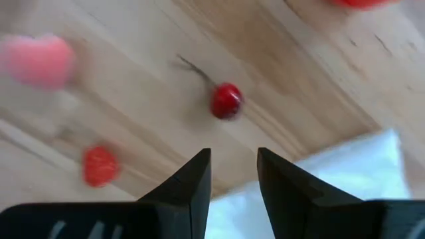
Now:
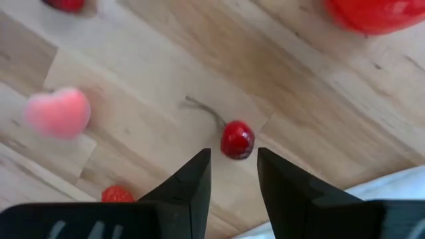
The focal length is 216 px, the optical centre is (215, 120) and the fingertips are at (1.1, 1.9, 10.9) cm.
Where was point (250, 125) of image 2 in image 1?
[239, 88]
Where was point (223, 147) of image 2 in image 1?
[212, 109]
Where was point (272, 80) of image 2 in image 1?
[262, 47]
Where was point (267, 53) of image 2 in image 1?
[259, 20]
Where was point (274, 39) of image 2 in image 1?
[266, 5]
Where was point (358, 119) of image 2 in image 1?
[333, 89]
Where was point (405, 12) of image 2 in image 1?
out of view
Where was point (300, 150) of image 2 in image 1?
[282, 117]
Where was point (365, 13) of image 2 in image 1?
out of view
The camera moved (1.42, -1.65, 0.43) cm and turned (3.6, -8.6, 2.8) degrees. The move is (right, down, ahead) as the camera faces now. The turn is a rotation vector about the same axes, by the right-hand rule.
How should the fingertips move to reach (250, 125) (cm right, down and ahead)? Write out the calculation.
Same point in image 1: (239, 88)
Lens distortion: small
Without the rotation = (239, 88) rotated by (-3.6, 8.6, -2.8) degrees = (271, 99)
Shift in y = 99 − 125 = -26 px
Pixels from centre = 99 − 120 = -21 px
Depth = (focal length × move down − pixels from centre × move ahead) ÷ shift = (216 × (-1.65) − (-21) × 0.43) ÷ (-26) = (-356.4 − (-9.03)) ÷ (-26) = -347.37 ÷ (-26) = 13.4 cm
Right of the camera = (x − centre x) × depth ÷ focal length = (250 − 215) × 13.4 ÷ 216 = 2.2 cm
Down from the camera = (y − centre y) × depth ÷ focal length = (125 − 120) × 13.4 ÷ 216 = 0.3 cm
From the fingertips = (right, down, depth) − fingertips = (2.2, 0.3, 13.4) − (1.1, 1.9, 10.9) = (1.1, -1.6, 2.5) cm
Between the fingers? no
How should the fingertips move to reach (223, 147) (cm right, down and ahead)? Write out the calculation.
Same point in image 1: (212, 109)
Lens distortion: small
Without the rotation = (212, 109) rotated by (-3.6, 8.6, -2.8) degrees = (244, 122)
Shift in y = 122 − 147 = -25 px
Pixels from centre = 122 − 120 = 2 px
Depth = (focal length × move down − pixels from centre × move ahead) ÷ shift = (216 × (-1.65) − 2 × 0.43) ÷ (-25) = (-356.4 − 0.86) ÷ (-25) = -357.26 ÷ (-25) = 14.3 cm
Right of the camera = (x − centre x) × depth ÷ focal length = (223 − 215) × 14.3 ÷ 216 = 0.5 cm
Down from the camera = (y − centre y) × depth ÷ focal length = (147 − 120) × 14.3 ÷ 216 = 1.8 cm
From the fingertips = (right, down, depth) − fingertips = (0.5, 1.8, 14.3) − (1.1, 1.9, 10.9) = (-0.6, -0.1, 3.4) cm
Between the fingers? no
